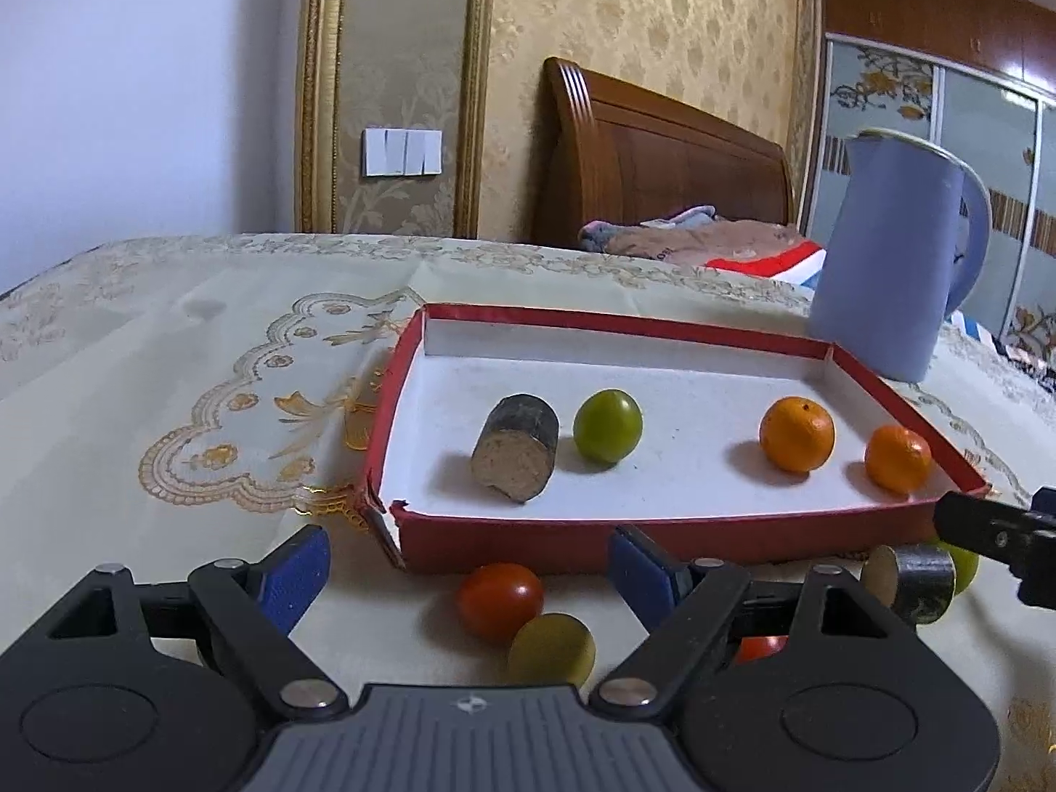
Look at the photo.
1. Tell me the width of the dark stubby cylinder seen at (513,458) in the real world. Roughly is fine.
Approx. 0.03 metres
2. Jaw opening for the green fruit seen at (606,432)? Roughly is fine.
Approx. 0.04 metres
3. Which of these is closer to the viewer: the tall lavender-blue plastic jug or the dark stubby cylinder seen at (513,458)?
The dark stubby cylinder
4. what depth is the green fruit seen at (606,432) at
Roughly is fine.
Approx. 0.24 metres
